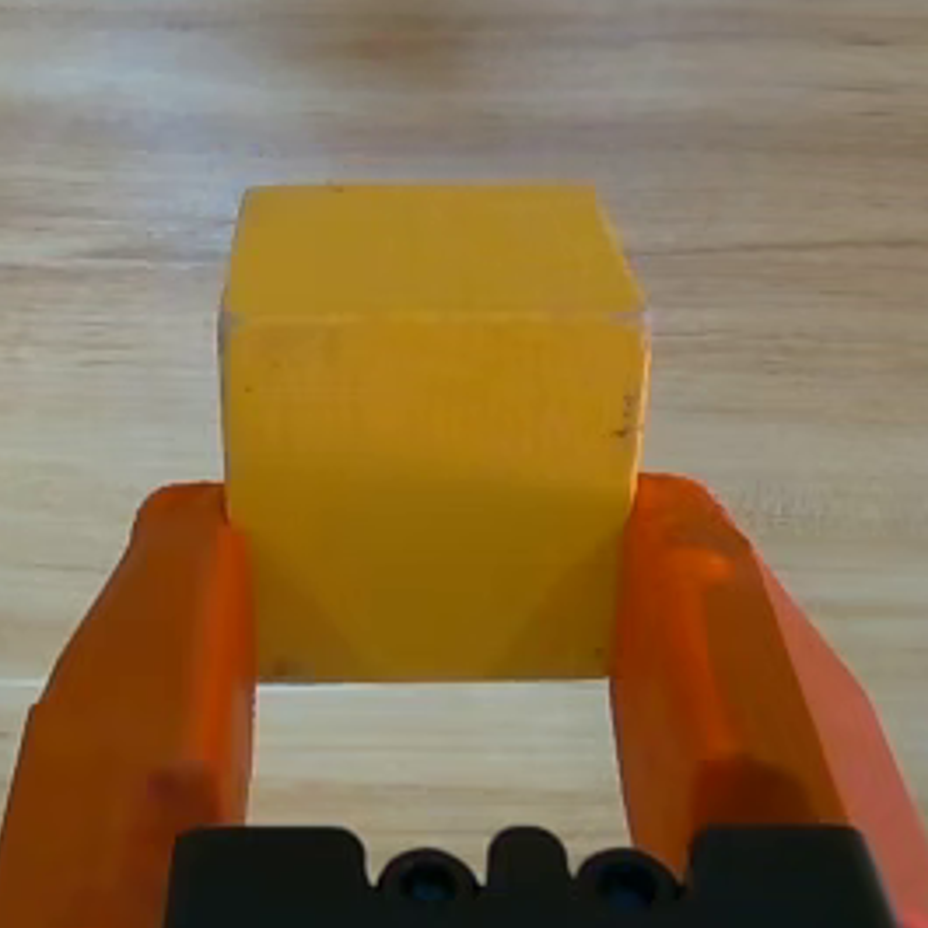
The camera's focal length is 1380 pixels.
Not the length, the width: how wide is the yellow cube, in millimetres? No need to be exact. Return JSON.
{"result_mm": 39}
